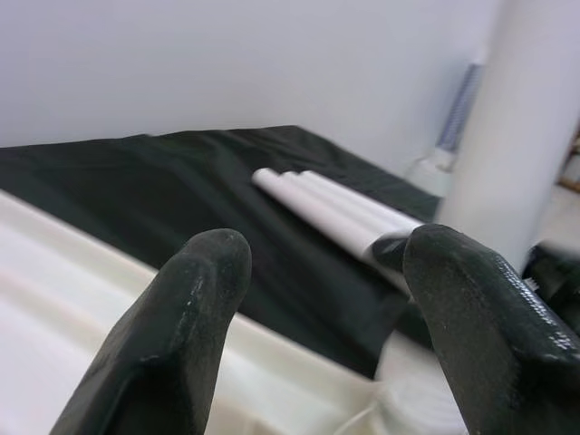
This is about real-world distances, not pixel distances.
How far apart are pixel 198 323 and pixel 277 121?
0.76 meters

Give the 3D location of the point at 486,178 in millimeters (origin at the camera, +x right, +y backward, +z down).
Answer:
(83, -158, -15)

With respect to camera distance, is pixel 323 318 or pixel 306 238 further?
pixel 306 238

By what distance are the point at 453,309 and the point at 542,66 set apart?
4.54 inches

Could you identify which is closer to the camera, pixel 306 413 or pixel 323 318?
pixel 306 413

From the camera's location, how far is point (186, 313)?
61 millimetres

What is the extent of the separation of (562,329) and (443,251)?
0.03m

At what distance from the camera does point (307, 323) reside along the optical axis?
1.066ft

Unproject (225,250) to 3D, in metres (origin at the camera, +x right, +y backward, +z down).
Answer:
(-0.015, -0.086, 0.009)

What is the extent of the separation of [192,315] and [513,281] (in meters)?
0.06

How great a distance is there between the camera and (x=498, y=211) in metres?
0.16

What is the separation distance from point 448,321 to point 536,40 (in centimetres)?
12.1

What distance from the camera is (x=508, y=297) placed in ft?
0.21

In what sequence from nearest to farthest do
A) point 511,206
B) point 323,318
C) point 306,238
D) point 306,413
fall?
point 511,206 → point 306,413 → point 323,318 → point 306,238

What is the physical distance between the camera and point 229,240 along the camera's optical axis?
9.3 cm

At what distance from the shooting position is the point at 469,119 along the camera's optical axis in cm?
17.0

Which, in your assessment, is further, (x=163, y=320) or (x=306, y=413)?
(x=306, y=413)

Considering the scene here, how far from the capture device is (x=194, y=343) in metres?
0.06

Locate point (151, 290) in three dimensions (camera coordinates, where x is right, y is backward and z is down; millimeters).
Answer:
(-25, -68, 14)

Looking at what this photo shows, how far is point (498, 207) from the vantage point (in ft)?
0.52

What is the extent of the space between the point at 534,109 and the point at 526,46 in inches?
0.93

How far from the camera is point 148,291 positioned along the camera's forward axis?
68 mm

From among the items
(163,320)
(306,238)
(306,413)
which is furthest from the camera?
(306,238)
